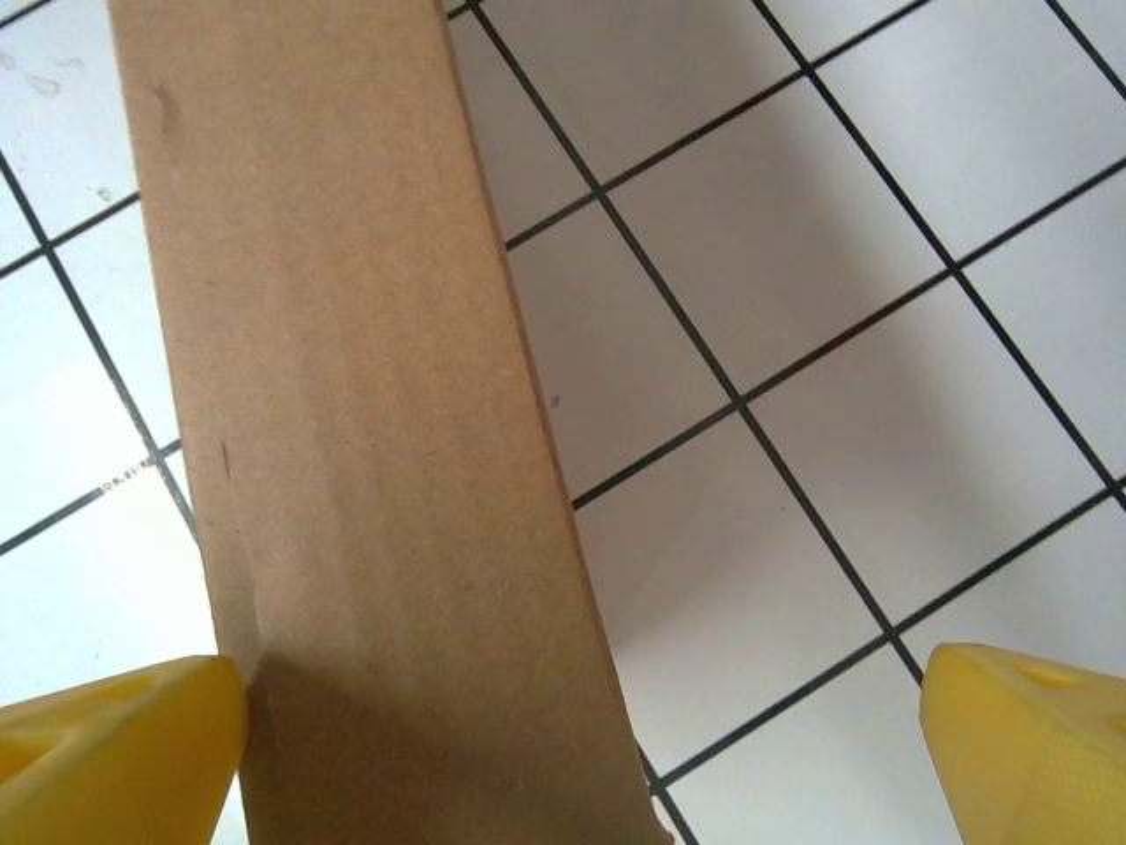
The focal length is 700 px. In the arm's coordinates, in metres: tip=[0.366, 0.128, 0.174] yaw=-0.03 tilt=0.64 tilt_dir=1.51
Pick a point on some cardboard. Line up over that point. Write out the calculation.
Cardboard: at (405, 608)
Where the gripper would land: (577, 686)
Error right in the image ≈ -0.023 m
Error up in the image ≈ 0.011 m
Image right, in the arm's axes = (cos(yaw), sin(yaw)) = (cos(-0.03), sin(-0.03)) = (1.000, -0.030)
Image up, in the arm's axes = (-sin(yaw), cos(yaw)) = (0.030, 1.000)
Move = error right × image right + error up × image up = -0.023 × (1.000, -0.030) + 0.011 × (0.030, 1.000) = (-0.023, 0.012) m
New position = tip + move = (0.366, 0.128) + (-0.023, 0.012) = (0.343, 0.140) m
Distance to move = √((-0.023)² + 0.012²) = 0.026 m
Lined up already (within 0.02 m)? 0.026 ≥ 0.02, so no
